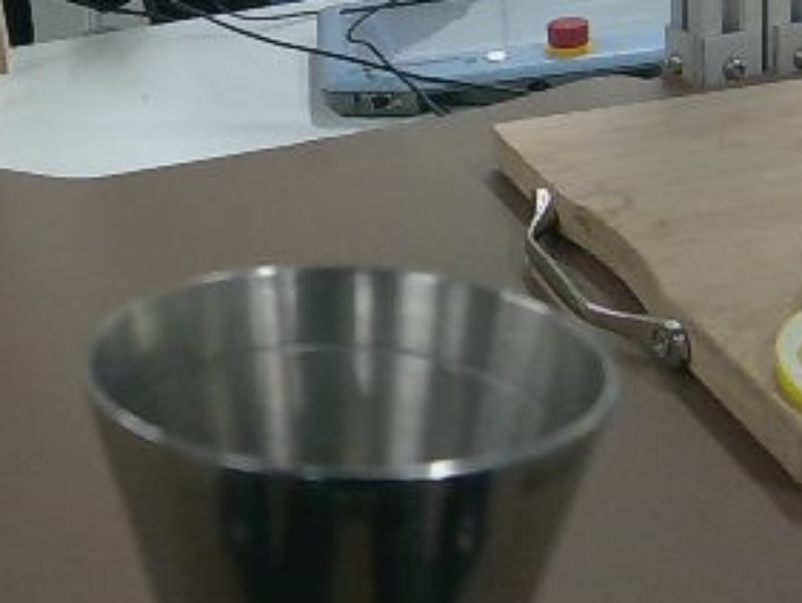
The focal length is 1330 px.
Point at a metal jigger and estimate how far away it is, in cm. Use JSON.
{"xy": [375, 424], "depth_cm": 19.1}
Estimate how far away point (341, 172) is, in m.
0.555
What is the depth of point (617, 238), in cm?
42.6
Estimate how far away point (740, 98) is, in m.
0.530
